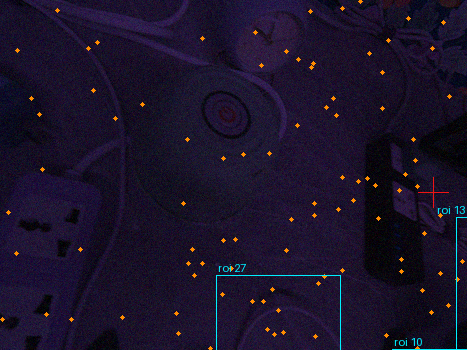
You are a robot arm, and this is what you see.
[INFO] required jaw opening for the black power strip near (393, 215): 59 mm.
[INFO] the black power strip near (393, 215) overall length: 158 mm.
